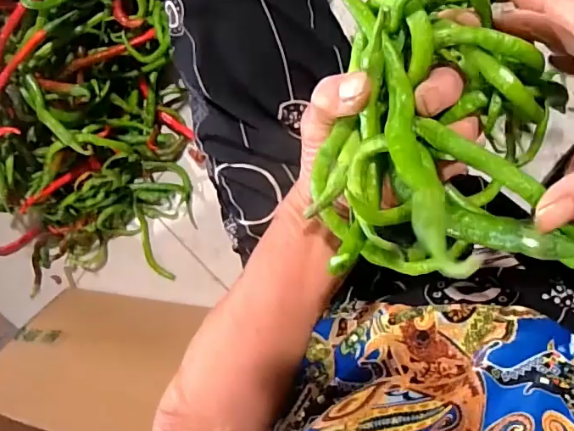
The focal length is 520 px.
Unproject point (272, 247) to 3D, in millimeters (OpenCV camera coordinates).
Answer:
(-10, 21, 350)

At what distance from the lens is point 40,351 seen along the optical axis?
27.74 inches

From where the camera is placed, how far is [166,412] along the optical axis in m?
0.35

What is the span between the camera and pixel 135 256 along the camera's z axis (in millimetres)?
803

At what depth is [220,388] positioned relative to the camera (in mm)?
338

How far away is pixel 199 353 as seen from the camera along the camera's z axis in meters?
0.35

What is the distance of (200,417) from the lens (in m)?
0.34

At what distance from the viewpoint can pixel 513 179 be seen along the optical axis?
0.21 m

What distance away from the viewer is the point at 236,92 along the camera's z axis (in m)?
0.37

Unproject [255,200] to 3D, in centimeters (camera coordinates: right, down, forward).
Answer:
(-2.5, -1.2, 41.1)

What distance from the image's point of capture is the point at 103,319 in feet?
2.42

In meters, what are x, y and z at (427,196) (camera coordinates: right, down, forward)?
(0.052, -0.008, 0.190)
